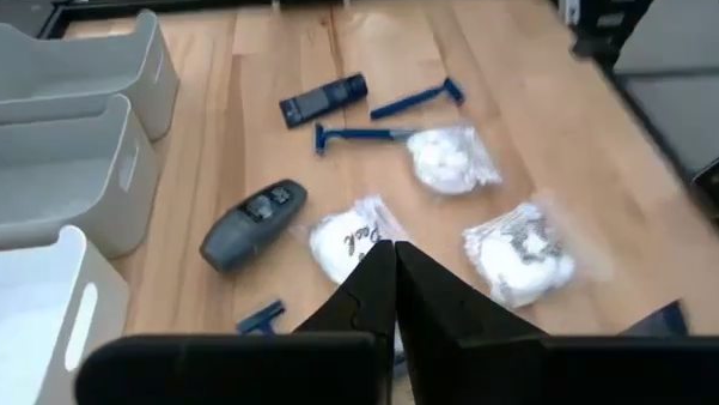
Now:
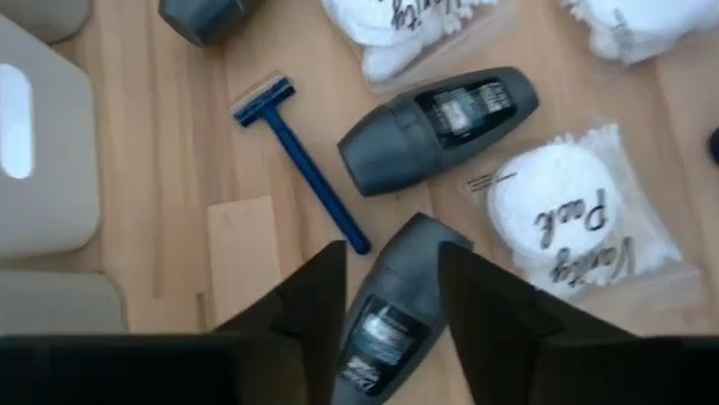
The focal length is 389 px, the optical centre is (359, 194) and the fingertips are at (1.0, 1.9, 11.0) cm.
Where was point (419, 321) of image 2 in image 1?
out of view
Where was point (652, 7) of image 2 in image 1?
[521, 274]
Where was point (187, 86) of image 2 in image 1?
[204, 301]
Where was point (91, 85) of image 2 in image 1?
[130, 289]
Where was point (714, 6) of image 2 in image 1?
[558, 274]
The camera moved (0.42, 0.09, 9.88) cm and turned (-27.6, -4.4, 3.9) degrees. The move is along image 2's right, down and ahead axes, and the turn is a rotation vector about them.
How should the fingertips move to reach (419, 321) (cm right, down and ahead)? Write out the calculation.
Match in image 1: out of view, so can't triangulate
Estimated depth ≈ 18.0 cm
Right of the camera = (x - centre x) · depth / focal length = (419 - 359) · 18.0 / 389 = 2.8 cm
Down from the camera = (y - centre y) · depth / focal length = (321 - 194) · 18.0 / 389 = 5.9 cm
Offset = (right, down, depth) - fingertips = (2.8, 5.9, 18.0) - (1.0, 1.9, 11.0) = (1.8, 4.0, 7.0) cm
Between the fingers? no
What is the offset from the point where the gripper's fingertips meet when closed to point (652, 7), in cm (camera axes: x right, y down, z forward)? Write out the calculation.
Match in image 1: (521, 274)
Lens distortion: small
Corrected for the turn = (521, 274) rotated by (27.6, 4.4, -3.9) degrees = (561, 69)
Disparity in x = 561 - 652 = -91 px
Pixels from centre = 561 - 359 = 202 px
Depth = (focal length · move right - pixels from centre · move ahead) / disparity = (389 · 0.42 - 202 · 9.88) / (-91) = (163.38 - 1995.76) / (-91) = -1832.38 / (-91) = 20.1 cm
Right of the camera ≈ 15.4 cm
Down from the camera ≈ -9.8 cm
Offset = (right, down, depth) - fingertips = (15.4, -9.8, 20.1) - (1.0, 1.9, 11.0) = (14.4, -11.7, 9.1) cm
Between the fingers? no
